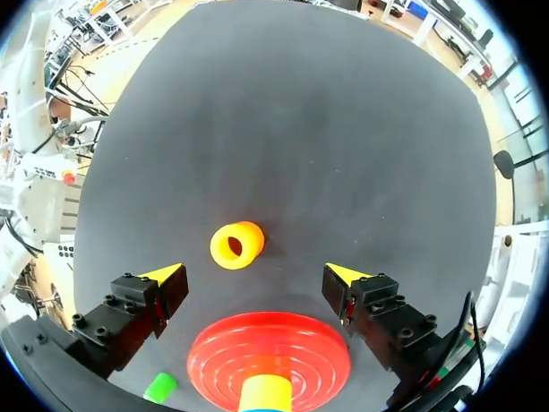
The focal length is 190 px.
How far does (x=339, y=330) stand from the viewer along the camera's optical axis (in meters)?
0.15

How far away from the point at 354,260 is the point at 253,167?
121 mm

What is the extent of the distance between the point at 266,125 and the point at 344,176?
0.279 feet

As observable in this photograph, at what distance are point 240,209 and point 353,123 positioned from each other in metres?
0.14

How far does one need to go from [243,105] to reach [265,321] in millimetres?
203

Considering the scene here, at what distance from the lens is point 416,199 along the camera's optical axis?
155mm

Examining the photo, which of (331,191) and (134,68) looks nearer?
(331,191)

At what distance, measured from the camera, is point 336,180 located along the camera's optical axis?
16.0 centimetres

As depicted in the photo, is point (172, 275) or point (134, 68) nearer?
point (172, 275)

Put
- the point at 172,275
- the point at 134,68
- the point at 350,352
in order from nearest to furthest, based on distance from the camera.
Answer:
1. the point at 172,275
2. the point at 350,352
3. the point at 134,68

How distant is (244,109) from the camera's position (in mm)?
168

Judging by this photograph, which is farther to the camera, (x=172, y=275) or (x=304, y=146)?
(x=304, y=146)

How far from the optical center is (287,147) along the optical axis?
16.3 centimetres

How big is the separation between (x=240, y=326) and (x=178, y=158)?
6.56 inches

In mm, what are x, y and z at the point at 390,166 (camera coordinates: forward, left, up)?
(159, -115, 38)

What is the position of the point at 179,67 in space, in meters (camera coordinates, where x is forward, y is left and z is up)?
(0.177, 0.123, 0.184)

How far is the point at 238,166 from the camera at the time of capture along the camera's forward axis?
16.3cm

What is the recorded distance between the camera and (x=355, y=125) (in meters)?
0.16

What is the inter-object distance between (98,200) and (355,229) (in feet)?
0.97

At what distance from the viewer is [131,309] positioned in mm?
49

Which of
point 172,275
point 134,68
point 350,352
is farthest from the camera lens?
point 134,68

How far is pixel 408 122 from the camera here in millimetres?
163

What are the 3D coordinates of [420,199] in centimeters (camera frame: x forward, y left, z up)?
(15.5, -15.4, 0.6)
